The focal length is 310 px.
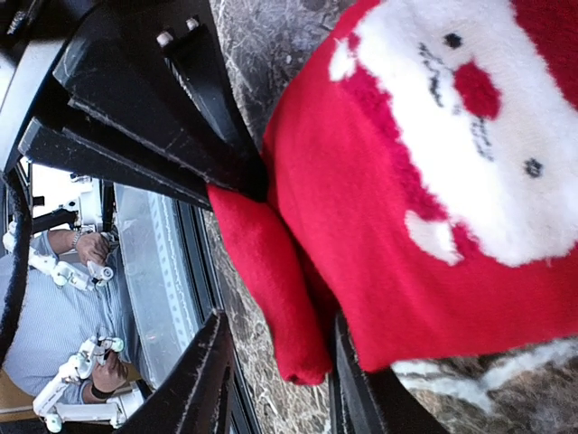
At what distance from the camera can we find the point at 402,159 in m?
0.060

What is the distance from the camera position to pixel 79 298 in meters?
0.780

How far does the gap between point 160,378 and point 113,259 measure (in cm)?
53.9

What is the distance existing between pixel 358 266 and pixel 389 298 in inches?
0.41

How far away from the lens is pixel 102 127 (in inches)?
2.73

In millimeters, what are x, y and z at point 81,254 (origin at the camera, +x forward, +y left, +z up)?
(753, 562, -104)

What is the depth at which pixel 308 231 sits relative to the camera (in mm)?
82

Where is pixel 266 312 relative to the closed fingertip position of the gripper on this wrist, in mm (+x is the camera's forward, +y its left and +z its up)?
(8, 5, 2)

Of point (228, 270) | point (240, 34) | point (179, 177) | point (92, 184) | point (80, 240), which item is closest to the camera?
point (179, 177)

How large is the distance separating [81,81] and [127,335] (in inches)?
37.21

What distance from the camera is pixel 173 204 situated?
8.93 inches

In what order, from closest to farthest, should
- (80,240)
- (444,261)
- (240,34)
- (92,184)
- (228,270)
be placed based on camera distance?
(444,261) < (240,34) < (228,270) < (80,240) < (92,184)

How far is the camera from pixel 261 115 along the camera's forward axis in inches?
4.61

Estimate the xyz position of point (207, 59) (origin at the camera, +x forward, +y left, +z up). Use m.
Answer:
(0.091, 0.024, 0.052)

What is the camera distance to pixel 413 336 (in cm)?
6.1

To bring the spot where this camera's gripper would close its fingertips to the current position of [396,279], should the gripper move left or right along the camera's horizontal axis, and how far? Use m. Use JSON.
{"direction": "right", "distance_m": 0.024}

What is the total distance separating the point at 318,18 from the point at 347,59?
33mm

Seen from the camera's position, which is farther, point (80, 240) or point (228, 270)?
point (80, 240)

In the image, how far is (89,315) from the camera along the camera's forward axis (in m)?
0.785

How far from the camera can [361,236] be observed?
0.068 metres

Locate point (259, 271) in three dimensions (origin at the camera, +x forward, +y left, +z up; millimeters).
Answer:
(91, 6, -16)

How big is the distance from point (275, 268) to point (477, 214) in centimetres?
5.7

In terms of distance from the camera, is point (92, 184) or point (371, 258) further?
point (92, 184)

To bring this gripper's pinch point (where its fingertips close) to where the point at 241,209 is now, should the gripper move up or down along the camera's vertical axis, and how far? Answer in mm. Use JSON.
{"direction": "up", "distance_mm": 33}

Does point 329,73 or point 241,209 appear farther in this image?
point 241,209

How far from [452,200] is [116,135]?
0.081 metres

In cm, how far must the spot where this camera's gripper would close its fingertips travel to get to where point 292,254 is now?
2.2
